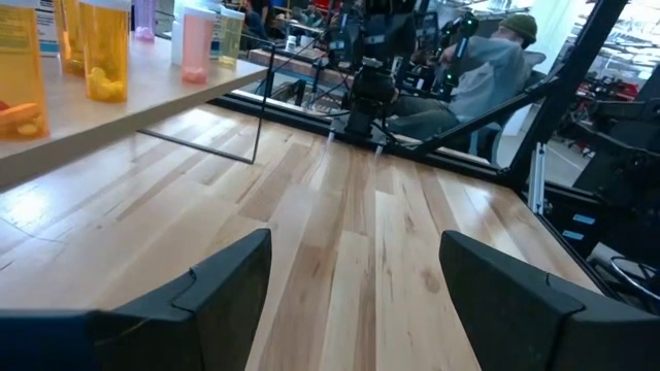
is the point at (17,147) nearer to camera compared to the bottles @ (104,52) Yes.
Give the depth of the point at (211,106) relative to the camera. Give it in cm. Estimated at 72.3 centimeters.
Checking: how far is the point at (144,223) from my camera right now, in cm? Approximately 33.8 centimeters.
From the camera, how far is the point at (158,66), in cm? Maybe 31.8 centimeters.
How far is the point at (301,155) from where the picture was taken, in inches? About 23.8 inches.
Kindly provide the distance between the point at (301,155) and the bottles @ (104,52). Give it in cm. About 41.0 centimeters, straight-line.
